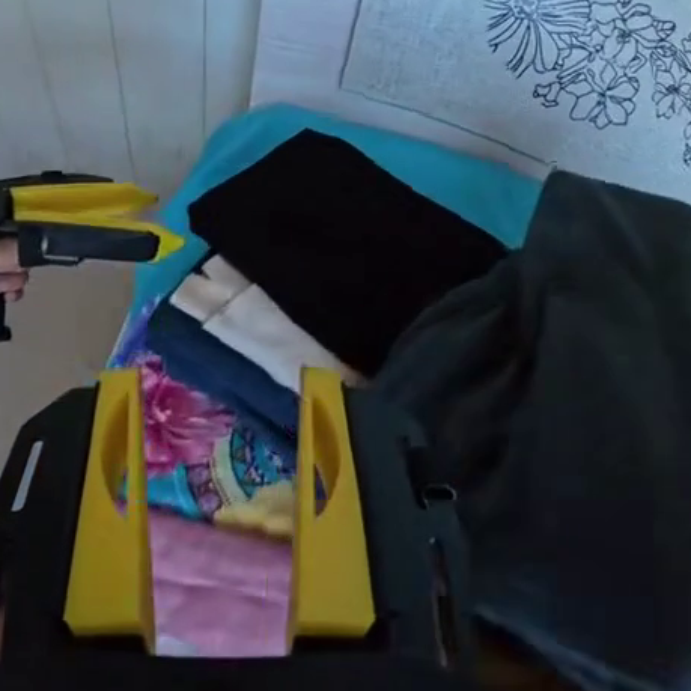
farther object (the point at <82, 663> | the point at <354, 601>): the point at <354, 601>
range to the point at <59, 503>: 6cm
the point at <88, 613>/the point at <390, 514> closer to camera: the point at <88, 613>
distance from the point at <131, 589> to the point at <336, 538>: 4cm
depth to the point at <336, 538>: 7cm
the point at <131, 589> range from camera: 5cm
